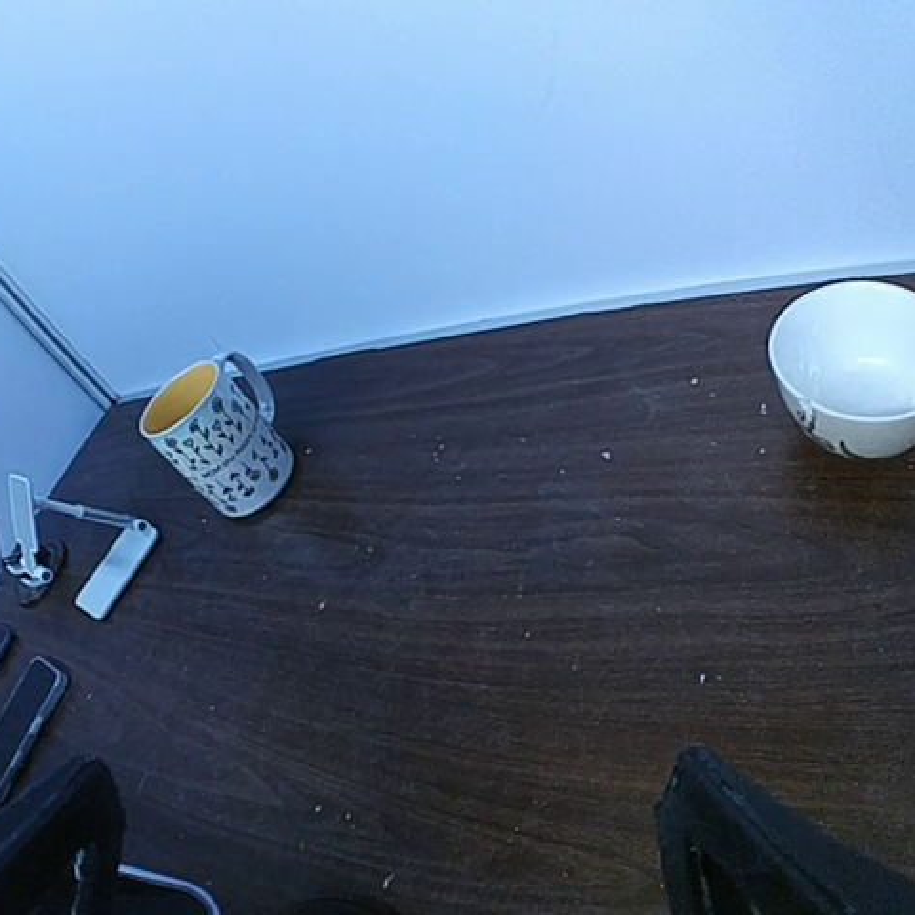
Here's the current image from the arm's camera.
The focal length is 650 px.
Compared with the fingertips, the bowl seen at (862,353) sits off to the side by 0.30 m right.
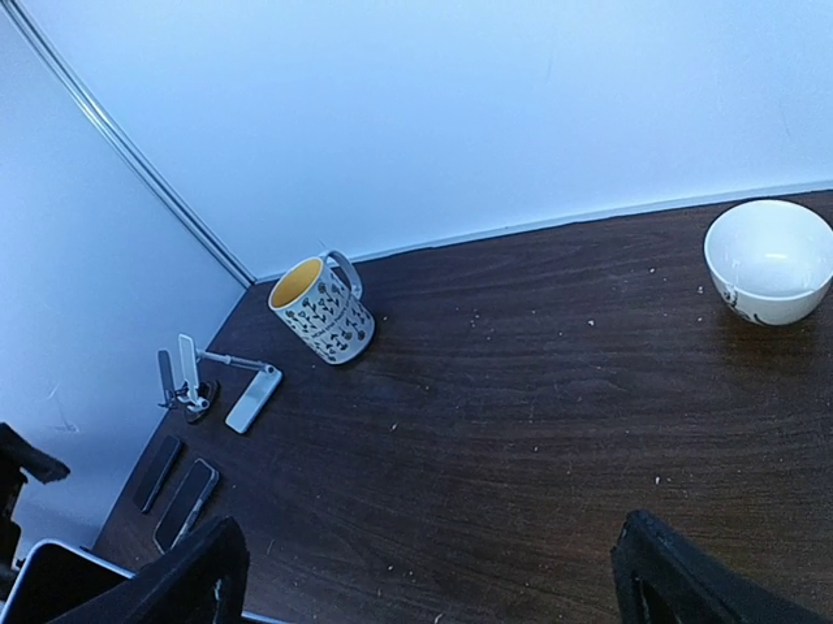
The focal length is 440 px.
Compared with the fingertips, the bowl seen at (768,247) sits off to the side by 0.30 m right.
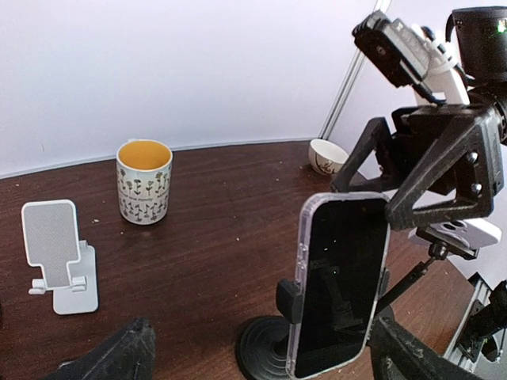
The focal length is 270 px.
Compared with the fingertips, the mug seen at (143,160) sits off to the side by 0.20 m left.
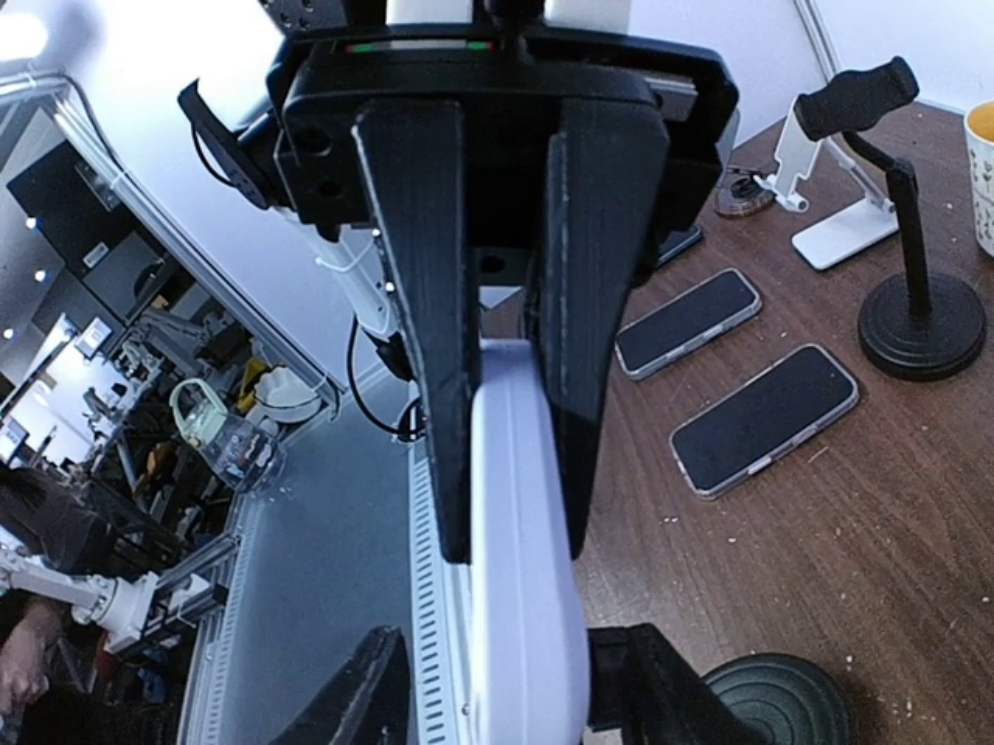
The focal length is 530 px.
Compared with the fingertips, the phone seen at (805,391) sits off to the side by 0.23 m right.
